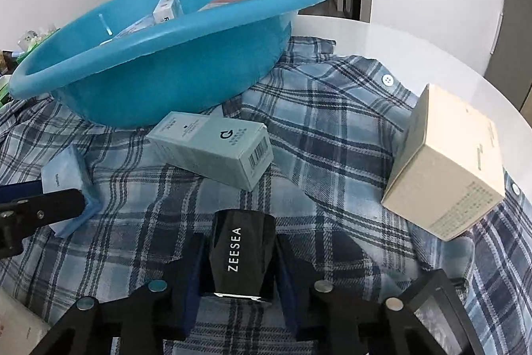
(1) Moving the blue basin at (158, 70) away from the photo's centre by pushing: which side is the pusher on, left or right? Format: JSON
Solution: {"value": "right"}
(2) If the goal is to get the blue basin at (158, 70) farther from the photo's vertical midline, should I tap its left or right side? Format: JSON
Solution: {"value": "right"}
